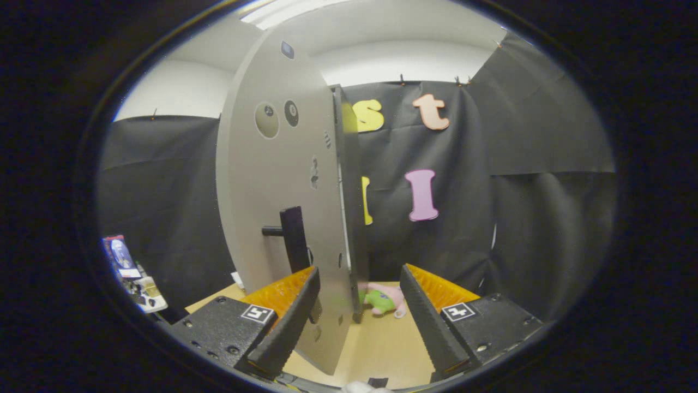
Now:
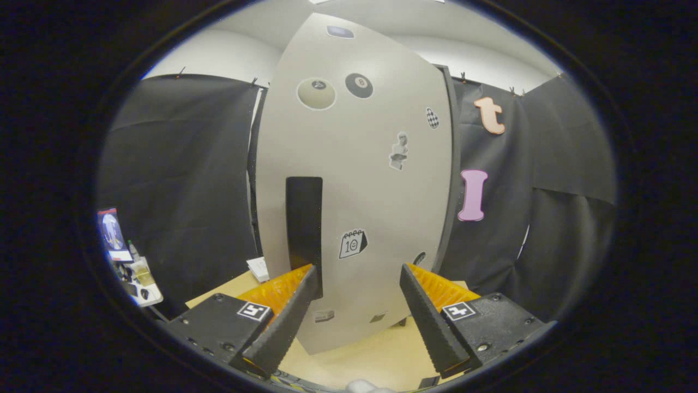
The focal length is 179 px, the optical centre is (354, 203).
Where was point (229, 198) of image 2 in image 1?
[214, 224]
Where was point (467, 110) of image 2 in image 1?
[406, 112]
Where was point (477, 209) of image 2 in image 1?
[429, 207]
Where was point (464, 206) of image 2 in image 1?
[414, 207]
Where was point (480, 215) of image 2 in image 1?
[433, 213]
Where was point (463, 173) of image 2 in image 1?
[407, 176]
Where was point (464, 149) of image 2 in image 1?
[406, 152]
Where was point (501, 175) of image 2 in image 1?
[452, 169]
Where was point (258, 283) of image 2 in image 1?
[244, 291]
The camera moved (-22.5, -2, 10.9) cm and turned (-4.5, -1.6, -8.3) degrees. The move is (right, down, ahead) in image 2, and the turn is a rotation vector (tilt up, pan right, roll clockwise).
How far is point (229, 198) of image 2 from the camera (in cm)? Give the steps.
Same point in image 1: (214, 224)
Lens distortion: too large to triangulate
Depth ≈ 94.6 cm
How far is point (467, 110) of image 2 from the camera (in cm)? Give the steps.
Same point in image 1: (406, 112)
Lens distortion: too large to triangulate
Depth ≈ 73.7 cm
